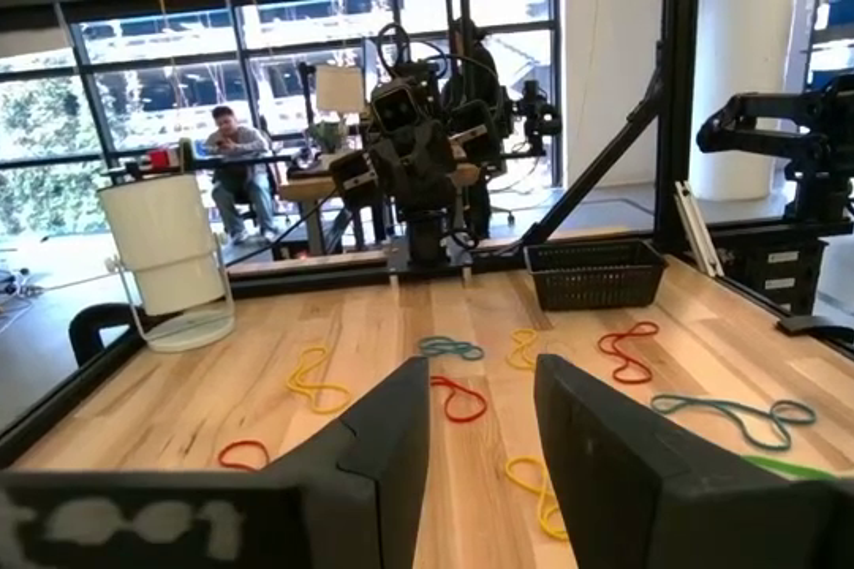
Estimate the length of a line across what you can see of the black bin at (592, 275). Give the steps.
Physical size ~ 14.2 cm
Edges: (533, 279), (661, 272)
Size in pixels = sqrt((661 - 533)**2 + (279 - 272)**2) = 128 px
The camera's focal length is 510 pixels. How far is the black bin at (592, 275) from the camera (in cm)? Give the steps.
Distance = focal length * physical size / size in pixels = 510 * 14.2 / 128 = 56.6 cm
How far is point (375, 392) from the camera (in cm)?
8.5
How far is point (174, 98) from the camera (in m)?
3.892
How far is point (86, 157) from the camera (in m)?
3.944
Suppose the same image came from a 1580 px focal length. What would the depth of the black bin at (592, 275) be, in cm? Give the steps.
Distance = focal length * physical size / size in pixels = 1580 * 14.2 / 128 = 175.3 cm
